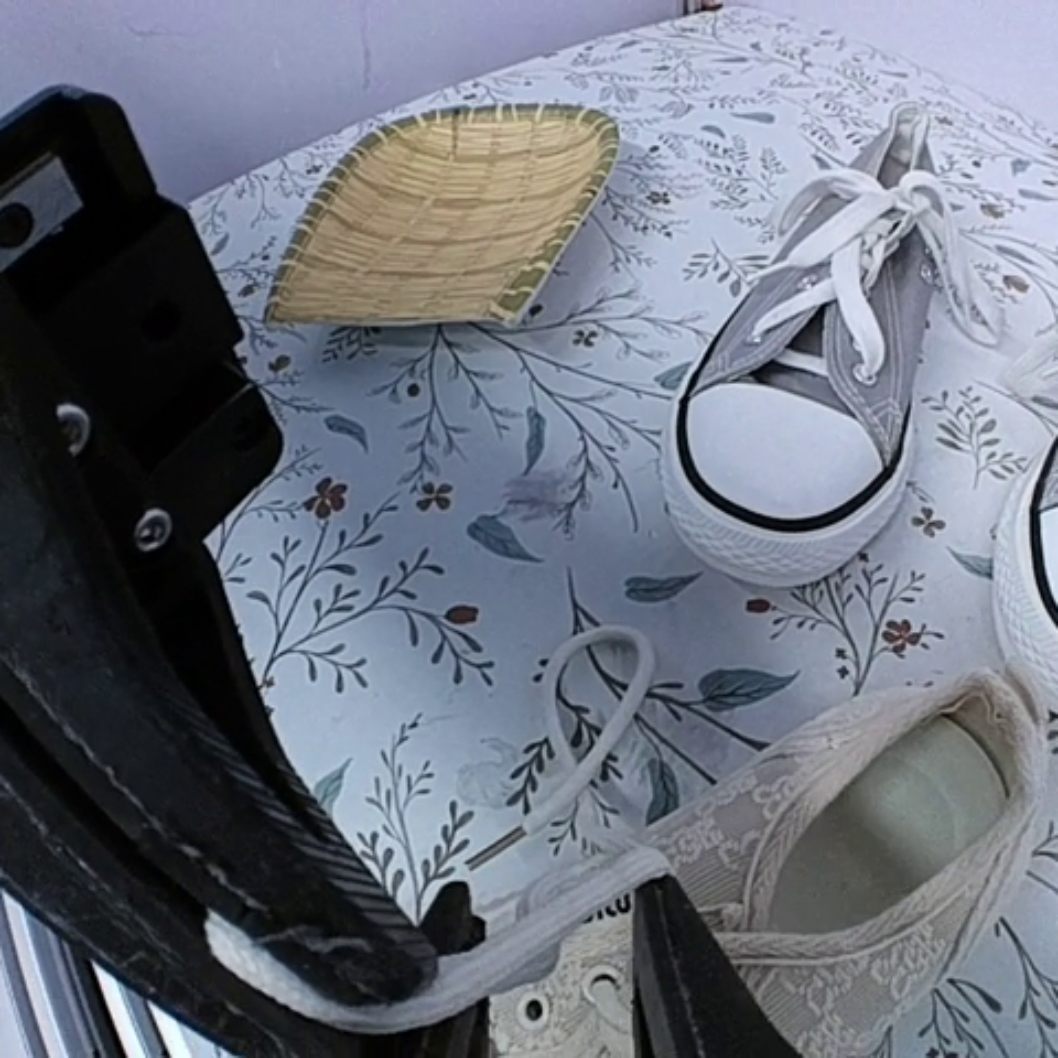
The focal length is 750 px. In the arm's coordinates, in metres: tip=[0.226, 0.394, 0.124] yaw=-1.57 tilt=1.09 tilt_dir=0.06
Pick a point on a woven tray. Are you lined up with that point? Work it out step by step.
Woven tray: at (446, 219)
Spot straight below the gripper: (594, 940)
Offset right in the picture: about -0.068 m
Offset up in the picture: about 0.360 m
Picture right, in the arm's axes = (cos(yaw), sin(yaw)) = (cos(-1.57), sin(-1.57)) = (0.001, -1.000)
Picture up, in the arm's axes = (-sin(yaw), cos(yaw)) = (1.000, 0.001)
Move = offset right * picture right + offset up * picture up = -0.068 * (0.001, -1.000) + 0.360 * (1.000, 0.001) = (0.360, 0.068) m
Target = tip + move = (0.226, 0.394) + (0.360, 0.068) = (0.586, 0.462) m
Distance to move = sqrt(0.360^2 + 0.068^2) = 0.366 m
Lined up (within 0.02 m)? 0.366 >= 0.02, so no
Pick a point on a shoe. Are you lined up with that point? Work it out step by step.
Shoe: at (790, 446)
Spot straight below the gripper: (594, 940)
Offset right in the picture: about 0.067 m
Offset up in the picture: about 0.139 m
Picture right, in the arm's axes = (cos(yaw), sin(yaw)) = (cos(-1.57), sin(-1.57)) = (0.001, -1.000)
Picture up, in the arm's axes = (-sin(yaw), cos(yaw)) = (1.000, 0.001)
Move = offset right * picture right + offset up * picture up = 0.067 * (0.001, -1.000) + 0.139 * (1.000, 0.001) = (0.139, -0.067) m
Target = tip + move = (0.226, 0.394) + (0.139, -0.067) = (0.365, 0.327) m
Distance to move = sqrt(0.139^2 + (-0.067)^2) = 0.154 m
Lined up (within 0.02 m)? 0.154 >= 0.02, so no
